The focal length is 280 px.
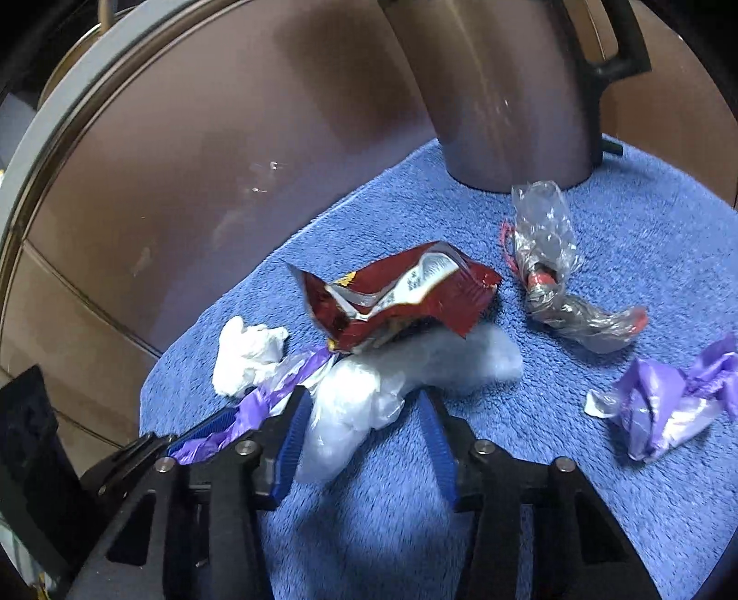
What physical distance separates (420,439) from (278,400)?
77mm

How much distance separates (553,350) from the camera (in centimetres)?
11.0

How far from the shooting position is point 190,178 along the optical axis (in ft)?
0.691

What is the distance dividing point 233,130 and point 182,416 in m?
0.270

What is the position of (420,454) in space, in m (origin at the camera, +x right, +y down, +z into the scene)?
(0.025, 0.059, 0.114)

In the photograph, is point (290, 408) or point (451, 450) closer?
point (451, 450)

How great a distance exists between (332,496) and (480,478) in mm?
85

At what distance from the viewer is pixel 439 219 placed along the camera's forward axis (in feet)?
0.646

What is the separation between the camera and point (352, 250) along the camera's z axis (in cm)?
22.4

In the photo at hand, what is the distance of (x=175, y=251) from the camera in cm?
24.5

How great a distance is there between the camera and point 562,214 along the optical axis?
119 millimetres

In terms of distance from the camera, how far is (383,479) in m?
0.115

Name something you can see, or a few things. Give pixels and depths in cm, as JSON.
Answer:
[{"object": "white plastic wad", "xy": [369, 397], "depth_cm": 10.8}]

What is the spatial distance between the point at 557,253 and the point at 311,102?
0.845ft

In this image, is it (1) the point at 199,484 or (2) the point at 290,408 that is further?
(2) the point at 290,408

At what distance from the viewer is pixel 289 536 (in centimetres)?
11.4

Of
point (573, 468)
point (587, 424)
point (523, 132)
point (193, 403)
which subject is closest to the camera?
point (573, 468)

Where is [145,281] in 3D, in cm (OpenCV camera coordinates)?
(-24.2, -4.3, 24.4)
